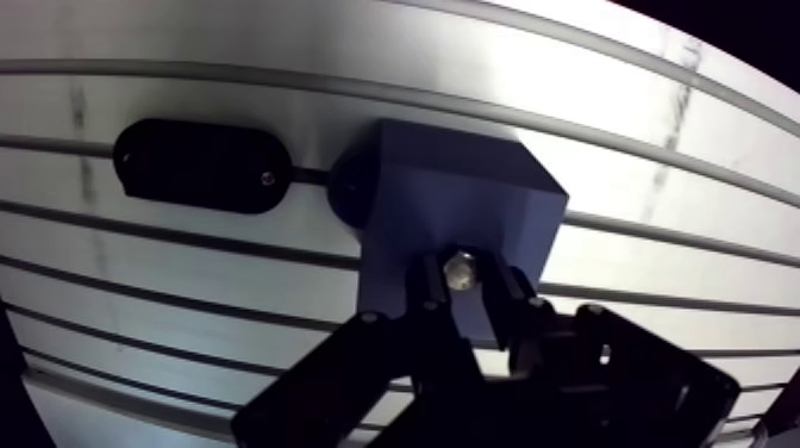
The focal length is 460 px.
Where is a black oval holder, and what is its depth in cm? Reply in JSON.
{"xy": [204, 166], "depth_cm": 22.0}
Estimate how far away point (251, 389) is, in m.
0.316
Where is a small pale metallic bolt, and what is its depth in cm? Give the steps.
Location: (460, 266)
Edges: (460, 250), (460, 290)
Apparent size = 290 - 250 = 40 px
True size ≈ 1.6 cm
Distance = focal length * true size / apparent size = 460 * 1.6 / 40 = 18.4 cm
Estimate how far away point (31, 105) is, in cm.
21.3
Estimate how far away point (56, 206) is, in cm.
24.6
